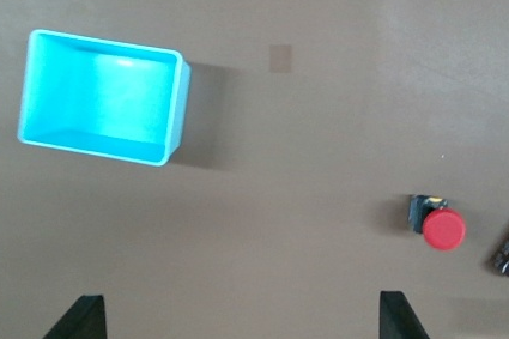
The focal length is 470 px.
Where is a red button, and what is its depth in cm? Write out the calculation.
Pixel: (444, 224)
Endpoints: (423, 229), (465, 229)
Size in the image = 465 − 423 = 42 px
Physical size ≈ 3.8 cm
Depth = focal length × physical size / size in the image = 470 × 3.8 / 42 = 42.5 cm
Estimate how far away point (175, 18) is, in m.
0.491
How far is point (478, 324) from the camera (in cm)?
49.9
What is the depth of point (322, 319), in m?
0.506
